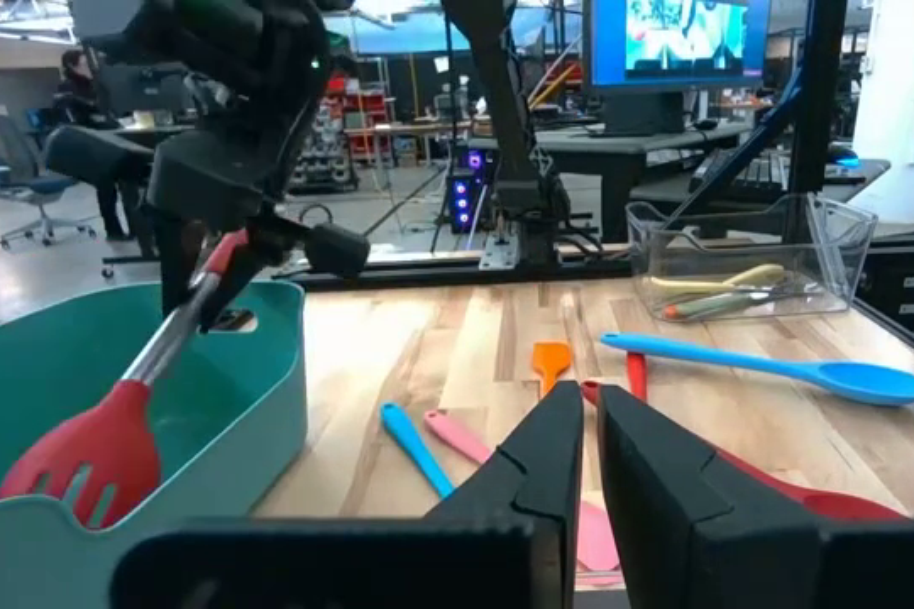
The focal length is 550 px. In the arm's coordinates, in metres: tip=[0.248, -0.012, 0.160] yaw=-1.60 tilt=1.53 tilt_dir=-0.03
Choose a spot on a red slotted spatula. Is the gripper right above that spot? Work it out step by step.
Red slotted spatula: pixel (93, 449)
Spot straight below the gripper: below the image
Gap right in the image ≈ -0.238 m
Gap up in the image ≈ 0.127 m
Image right, in the arm's axes = (cos(yaw), sin(yaw)) = (cos(-1.60), sin(-1.60)) = (-0.029, -1.000)
Image up, in the arm's axes = (-sin(yaw), cos(yaw)) = (1.000, -0.029)
Move = gap right × image right + gap up × image up = -0.238 × (-0.029, -1.000) + 0.127 × (1.000, -0.029) = (0.134, 0.234) m
Target = tip + move = (0.248, -0.012) + (0.134, 0.234) = (0.382, 0.222) m
Distance to move = √(0.134² + 0.234²) = 0.270 m
Lined up (within 0.02 m)? 0.270 ≥ 0.02, so no
